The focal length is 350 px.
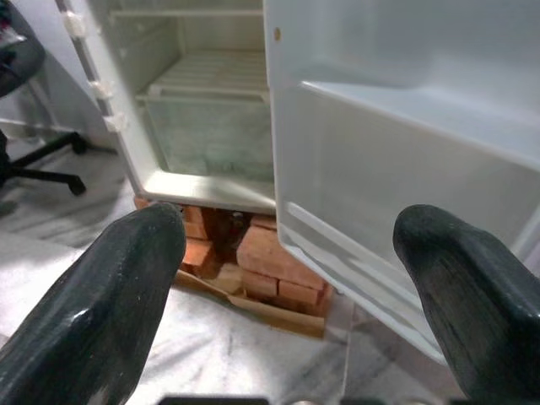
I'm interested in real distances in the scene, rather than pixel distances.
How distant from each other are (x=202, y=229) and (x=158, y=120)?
1.047 feet

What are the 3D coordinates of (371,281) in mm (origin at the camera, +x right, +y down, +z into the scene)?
(158, 126, 541)

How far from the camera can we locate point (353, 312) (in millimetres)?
875

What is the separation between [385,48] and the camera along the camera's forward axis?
0.398m

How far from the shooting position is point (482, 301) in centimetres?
6.4

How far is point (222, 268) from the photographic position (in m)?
0.991

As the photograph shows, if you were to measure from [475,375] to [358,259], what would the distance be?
488 millimetres

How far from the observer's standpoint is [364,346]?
0.810 metres

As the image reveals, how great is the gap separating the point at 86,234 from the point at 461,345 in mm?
1242

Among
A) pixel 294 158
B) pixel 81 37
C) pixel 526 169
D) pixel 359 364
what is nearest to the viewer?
pixel 526 169

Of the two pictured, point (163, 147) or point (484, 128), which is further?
point (163, 147)

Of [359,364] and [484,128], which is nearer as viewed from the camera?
[484,128]

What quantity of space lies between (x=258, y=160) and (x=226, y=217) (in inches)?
10.34

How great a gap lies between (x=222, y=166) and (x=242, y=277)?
28.7 cm

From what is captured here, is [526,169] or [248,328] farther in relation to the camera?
[248,328]

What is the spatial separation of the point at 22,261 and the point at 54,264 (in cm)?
11.5

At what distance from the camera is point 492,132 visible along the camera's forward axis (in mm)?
327

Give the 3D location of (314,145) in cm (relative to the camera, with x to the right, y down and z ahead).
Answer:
(6.3, -8.3, 50.6)

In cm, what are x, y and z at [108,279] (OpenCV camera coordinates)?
(-2.9, 1.4, 6.1)

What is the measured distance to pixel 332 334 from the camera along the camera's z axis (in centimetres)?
83.7

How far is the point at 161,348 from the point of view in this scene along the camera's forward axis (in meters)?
0.833

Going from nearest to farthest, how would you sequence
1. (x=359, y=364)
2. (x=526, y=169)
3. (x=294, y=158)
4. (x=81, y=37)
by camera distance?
(x=526, y=169), (x=294, y=158), (x=81, y=37), (x=359, y=364)

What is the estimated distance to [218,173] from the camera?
909 mm
